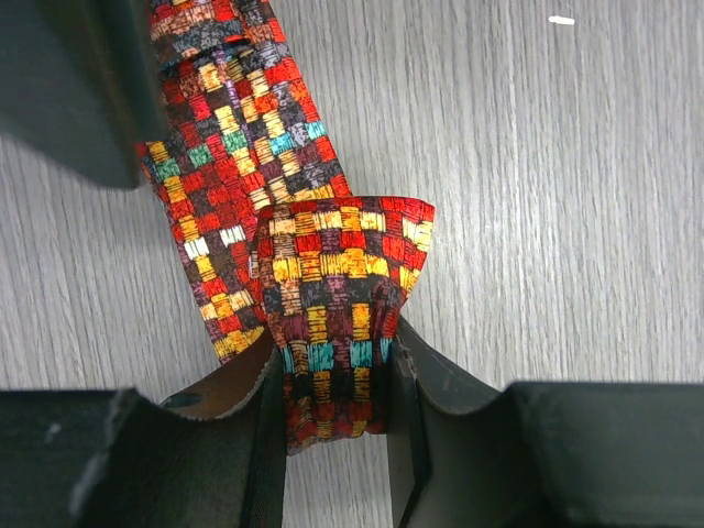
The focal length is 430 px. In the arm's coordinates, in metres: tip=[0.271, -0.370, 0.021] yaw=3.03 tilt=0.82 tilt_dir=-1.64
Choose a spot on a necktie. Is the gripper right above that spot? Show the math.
Necktie: pixel (328, 277)
Spot straight below the gripper: (343, 319)
Offset right in the picture ≈ -0.002 m
Offset up in the picture ≈ 0.018 m
Picture right, in the arm's axes = (cos(yaw), sin(yaw)) = (cos(3.03), sin(3.03)) = (-0.994, 0.111)
Picture up, in the arm's axes = (-sin(yaw), cos(yaw)) = (-0.111, -0.994)
Move = offset right × picture right + offset up × picture up = -0.002 × (-0.994, 0.111) + 0.018 × (-0.111, -0.994) = (0.000, -0.018) m
Target = tip + move = (0.271, -0.370) + (0.000, -0.018) = (0.271, -0.388) m
Length of the move = √(0.000² + (-0.018)²) = 0.018 m
Lined up (within 0.02 m)? 0.018 < 0.02, so yes
